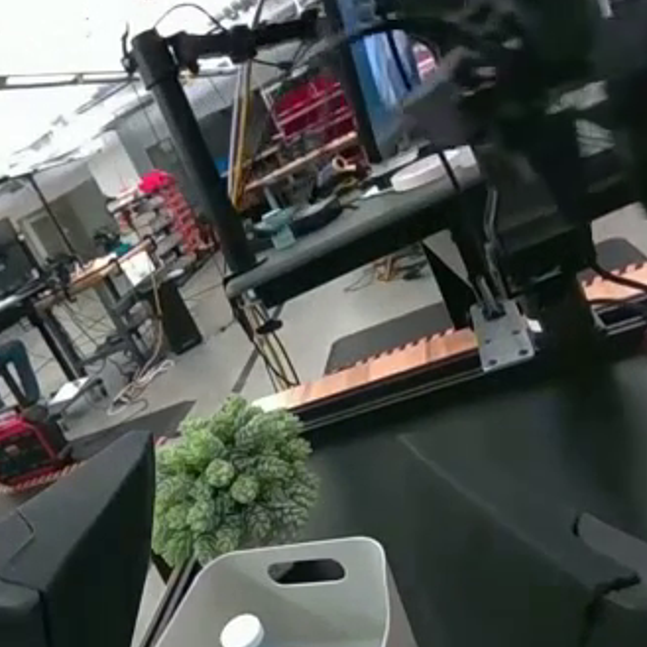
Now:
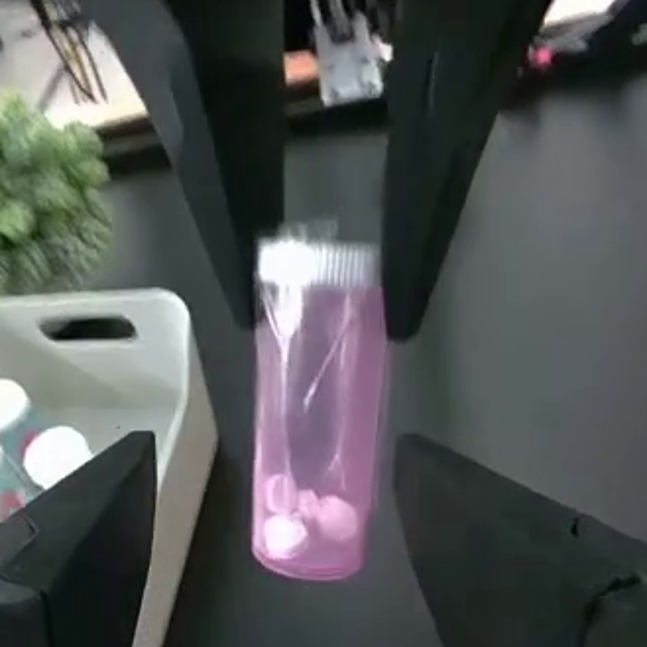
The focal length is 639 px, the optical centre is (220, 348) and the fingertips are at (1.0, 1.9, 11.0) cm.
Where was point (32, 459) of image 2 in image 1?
out of view
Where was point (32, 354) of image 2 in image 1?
[263, 595]
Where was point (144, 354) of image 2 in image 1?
[352, 591]
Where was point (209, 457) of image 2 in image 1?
out of view
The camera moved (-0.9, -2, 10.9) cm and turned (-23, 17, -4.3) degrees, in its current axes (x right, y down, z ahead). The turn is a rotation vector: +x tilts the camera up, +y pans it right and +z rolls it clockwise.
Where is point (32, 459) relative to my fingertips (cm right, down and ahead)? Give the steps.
Same point in image 1: out of view, so can't triangulate
Depth by eye ≈ 27.3 cm
Right of the camera = (x - centre x) × depth / focal length = (32 - 220) × 27.3 / 639 = -8.0 cm
Down from the camera = (y - centre y) × depth / focal length = (459 - 348) × 27.3 / 639 = 4.7 cm
Offset = (right, down, depth) - fingertips = (-8.0, 4.7, 27.3) - (1.0, 1.9, 11.0) = (-9.0, 2.8, 16.3) cm
Between the fingers? no
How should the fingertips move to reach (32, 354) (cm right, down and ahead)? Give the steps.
Same point in image 1: (263, 595)
Lens distortion: small, but the parallax is too slight for a reliable depth
Depth by eye ≈ 35.0 cm
Right of the camera = (x - centre x) × depth / focal length = (32 - 220) × 35.0 / 639 = -10.3 cm
Down from the camera = (y - centre y) × depth / focal length = (354 - 348) × 35.0 / 639 = 0.3 cm
Offset = (right, down, depth) - fingertips = (-10.3, 0.3, 35.0) - (1.0, 1.9, 11.0) = (-11.3, -1.6, 24.0) cm
Between the fingers? no
